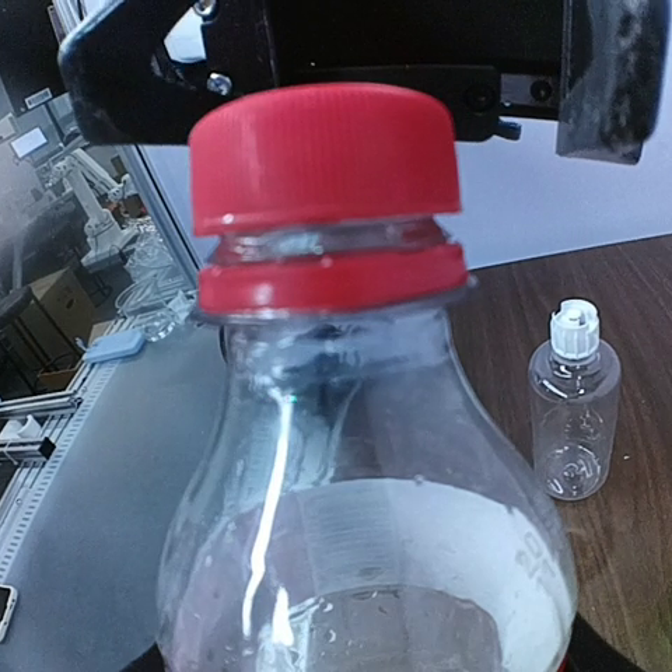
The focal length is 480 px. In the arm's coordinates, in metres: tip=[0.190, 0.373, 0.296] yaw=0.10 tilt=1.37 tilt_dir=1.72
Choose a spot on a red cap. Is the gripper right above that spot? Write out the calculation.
Red cap: pixel (322, 153)
Where the gripper would land: (378, 587)
Gap right in the picture ≈ 0.017 m (as if seen from straight overhead; perspective puts the point's pixel left of the landing spot)
Gap up in the picture ≈ 0.008 m
Picture right, in the arm's axes = (cos(yaw), sin(yaw)) = (cos(0.10), sin(0.10)) = (0.995, 0.100)
Picture up, in the arm's axes = (-sin(yaw), cos(yaw)) = (-0.100, 0.995)
Move = gap right * picture right + gap up * picture up = 0.017 * (0.995, 0.100) + 0.008 * (-0.100, 0.995) = (0.016, 0.010) m
Goal = tip + move = (0.190, 0.373) + (0.016, 0.010) = (0.206, 0.383) m
Distance to move = sqrt(0.016^2 + 0.010^2) = 0.019 m
Lined up (within 0.02 m)? 0.019 < 0.02, so yes
